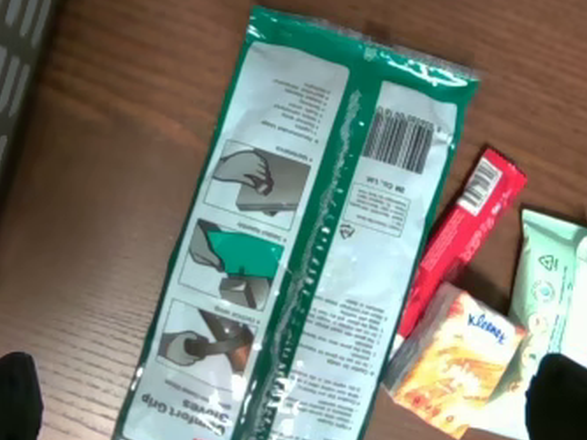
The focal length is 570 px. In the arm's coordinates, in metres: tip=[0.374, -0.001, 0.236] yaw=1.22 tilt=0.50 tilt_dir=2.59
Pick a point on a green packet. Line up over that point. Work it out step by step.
Green packet: pixel (245, 416)
Where the gripper would land: (236, 255)
Gap right in the image ≈ 0.006 m
Gap up in the image ≈ -0.089 m
Image right, in the arm's axes = (cos(yaw), sin(yaw)) = (cos(1.22), sin(1.22)) = (0.344, 0.939)
Image up, in the arm's axes = (-sin(yaw), cos(yaw)) = (-0.939, 0.344)
Move = gap right * image right + gap up * image up = 0.006 * (0.344, 0.939) + (-0.089) * (-0.939, 0.344) = (0.086, -0.025) m
New position = tip + move = (0.374, -0.001) + (0.086, -0.025) = (0.460, -0.026) m
Distance to move = sqrt(0.086^2 + (-0.025)^2) = 0.090 m
Lined up before the move (within 0.02 m)? 0.090 >= 0.02, so no
